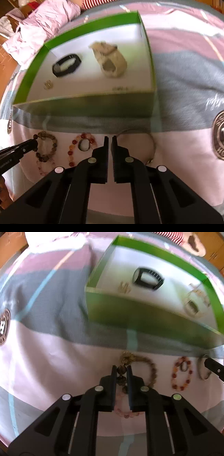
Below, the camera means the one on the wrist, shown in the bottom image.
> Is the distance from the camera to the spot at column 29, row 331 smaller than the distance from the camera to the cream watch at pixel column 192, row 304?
Yes.
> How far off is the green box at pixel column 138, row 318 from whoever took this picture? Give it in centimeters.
12.4 centimeters.
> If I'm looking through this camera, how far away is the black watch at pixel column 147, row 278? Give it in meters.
0.197 meters.
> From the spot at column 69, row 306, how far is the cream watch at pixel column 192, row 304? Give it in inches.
10.2 inches.
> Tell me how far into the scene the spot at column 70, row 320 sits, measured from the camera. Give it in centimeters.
15.2 centimeters.
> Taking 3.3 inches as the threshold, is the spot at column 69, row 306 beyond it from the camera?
Yes.
